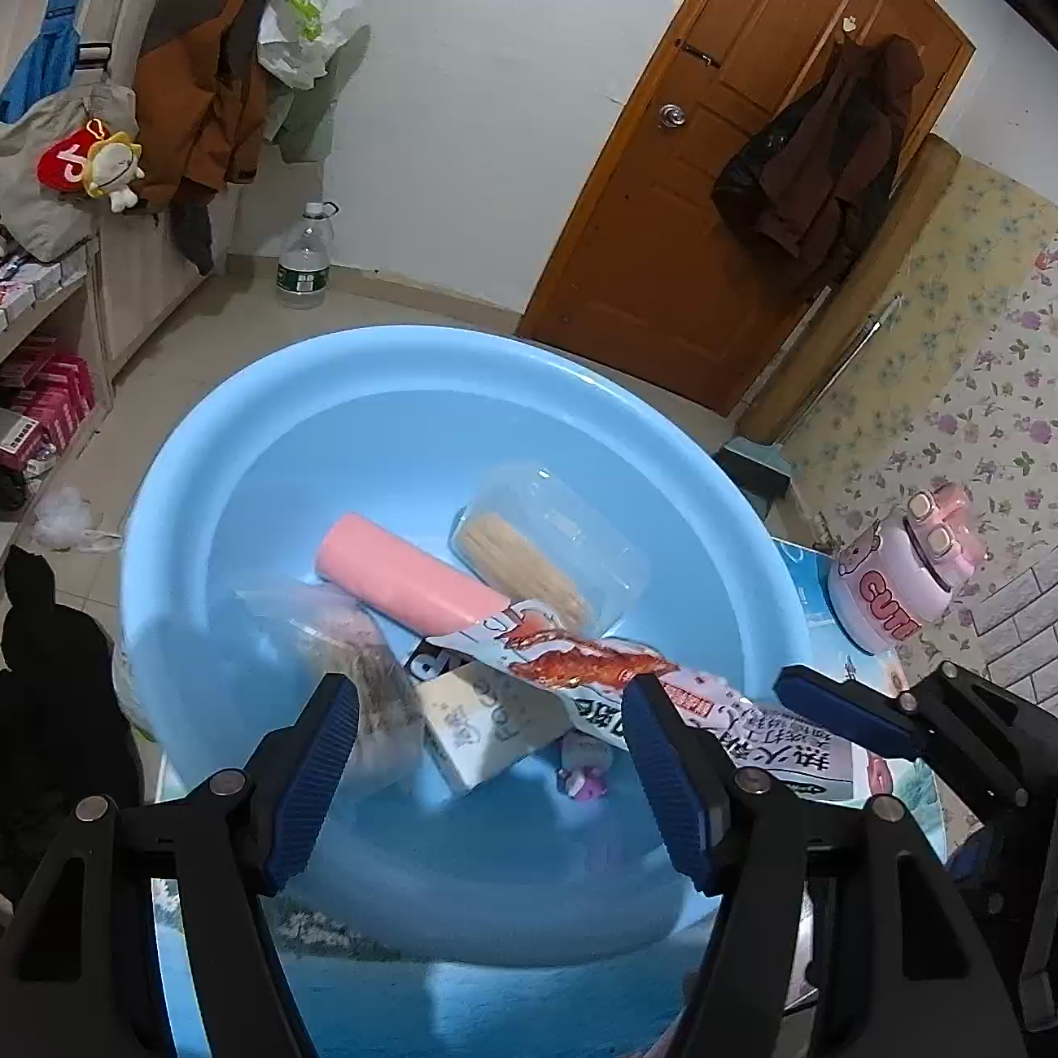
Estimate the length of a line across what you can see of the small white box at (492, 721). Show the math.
Real size ≈ 4.5 cm
Opposite edges: (463, 664), (515, 763)
Size in pixels = √((515 - 463)² + (763 - 664)²) = 112 px
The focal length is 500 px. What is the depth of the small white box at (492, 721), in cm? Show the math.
Depth = focal length × real size / size in pixels = 500 × 4.5 / 112 = 20.1 cm
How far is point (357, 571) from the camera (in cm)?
21.0
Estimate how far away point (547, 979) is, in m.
0.149
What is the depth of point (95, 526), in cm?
70.8
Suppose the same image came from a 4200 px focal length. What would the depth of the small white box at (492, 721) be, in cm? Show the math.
Depth = focal length × real size / size in pixels = 4200 × 4.5 / 112 = 168.8 cm
